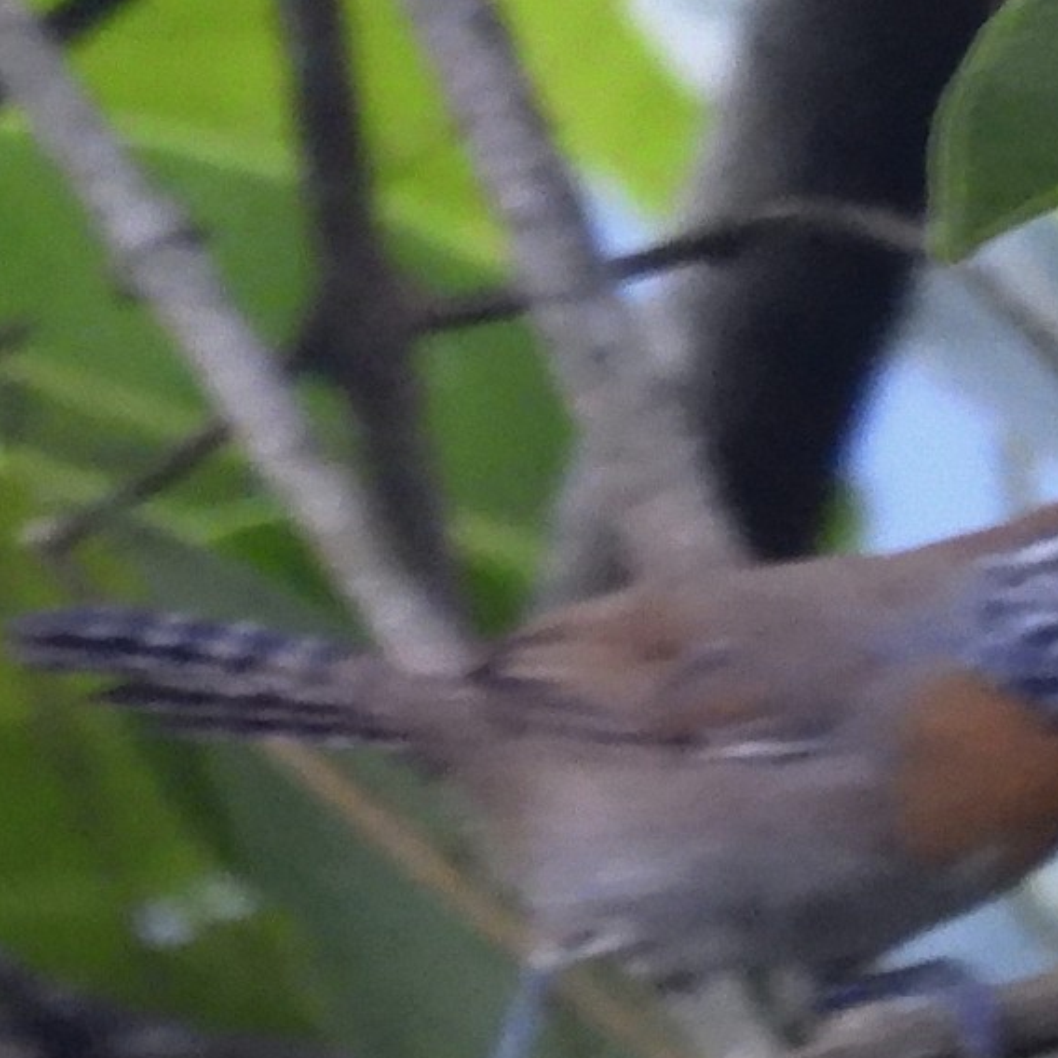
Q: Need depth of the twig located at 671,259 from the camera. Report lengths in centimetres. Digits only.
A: 45.8
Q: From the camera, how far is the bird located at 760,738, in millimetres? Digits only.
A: 505
